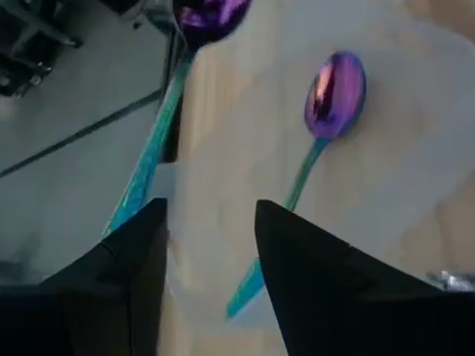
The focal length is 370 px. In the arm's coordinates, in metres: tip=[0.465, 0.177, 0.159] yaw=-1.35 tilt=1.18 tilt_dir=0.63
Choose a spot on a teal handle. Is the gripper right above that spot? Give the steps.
Teal handle: pixel (251, 286)
Where the gripper would land: (404, 318)
Gap right in the image ~ -0.070 m
Gap up in the image ~ 0.023 m
Image right, in the arm's axes = (cos(yaw), sin(yaw)) = (cos(-1.35), sin(-1.35)) = (0.219, -0.976)
Image up, in the arm's axes = (-sin(yaw), cos(yaw)) = (0.976, 0.219)
Move = gap right * image right + gap up * image up = -0.070 * (0.219, -0.976) + 0.023 * (0.976, 0.219) = (0.007, 0.073) m
New position = tip + move = (0.465, 0.177) + (0.007, 0.073) = (0.472, 0.250) m
Length of the move = sqrt(0.007**2 + 0.073**2) = 0.073 m
Lined up (within 0.02 m)? 0.073 >= 0.02, so no
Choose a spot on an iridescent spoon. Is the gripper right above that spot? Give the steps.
Iridescent spoon: pixel (335, 96)
Where the gripper would land: (404, 318)
Gap right in the image ~ 0.015 m (as if seen from straight overhead; perspective puts the point's pixel left of the landing spot)
Gap up in the image ~ 0.138 m
Image right, in the arm's axes = (cos(yaw), sin(yaw)) = (cos(-1.35), sin(-1.35)) = (0.219, -0.976)
Image up, in the arm's axes = (-sin(yaw), cos(yaw)) = (0.976, 0.219)
Move = gap right * image right + gap up * image up = 0.015 * (0.219, -0.976) + 0.138 * (0.976, 0.219) = (0.138, 0.016) m
New position = tip + move = (0.465, 0.177) + (0.138, 0.016) = (0.603, 0.193) m
Length of the move = sqrt(0.138**2 + 0.016**2) = 0.139 m
Lined up (within 0.02 m)? 0.139 >= 0.02, so no
